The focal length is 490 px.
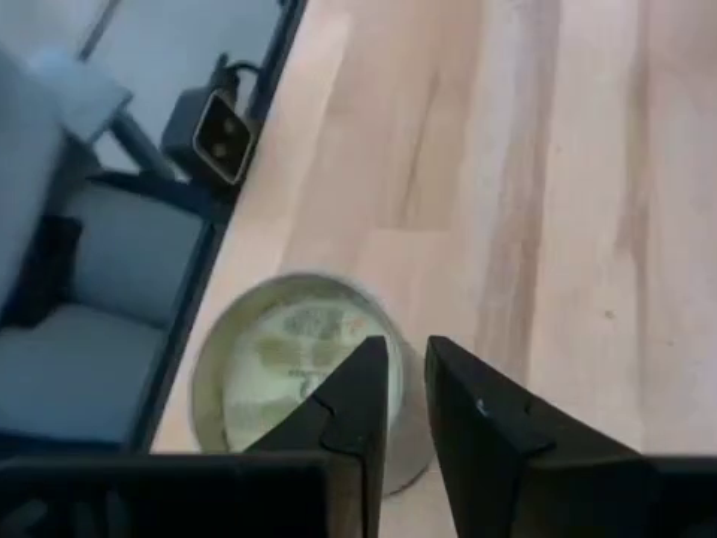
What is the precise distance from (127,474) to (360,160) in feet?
0.900

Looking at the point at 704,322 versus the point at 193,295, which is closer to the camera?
the point at 704,322

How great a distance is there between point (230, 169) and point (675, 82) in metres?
0.254

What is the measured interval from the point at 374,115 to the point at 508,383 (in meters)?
0.257

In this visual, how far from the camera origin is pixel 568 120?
264mm

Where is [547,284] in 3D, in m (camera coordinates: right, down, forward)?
(0.090, 0.007, 0.230)

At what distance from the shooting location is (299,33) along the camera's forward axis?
36.6 cm

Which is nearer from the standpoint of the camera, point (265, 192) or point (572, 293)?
point (572, 293)

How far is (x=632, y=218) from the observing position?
23.1cm

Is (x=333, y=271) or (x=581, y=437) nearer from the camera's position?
(x=581, y=437)

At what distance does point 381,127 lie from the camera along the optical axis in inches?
11.91

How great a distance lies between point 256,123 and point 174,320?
0.145 meters

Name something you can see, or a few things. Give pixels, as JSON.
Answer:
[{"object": "round tin", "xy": [296, 378]}]

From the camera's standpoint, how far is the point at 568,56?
0.282 m

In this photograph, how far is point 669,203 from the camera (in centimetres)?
22.9

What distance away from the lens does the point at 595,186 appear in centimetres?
24.4

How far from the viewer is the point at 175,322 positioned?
11.43 inches

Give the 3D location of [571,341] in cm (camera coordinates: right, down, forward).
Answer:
(9.5, 3.2, 21.6)
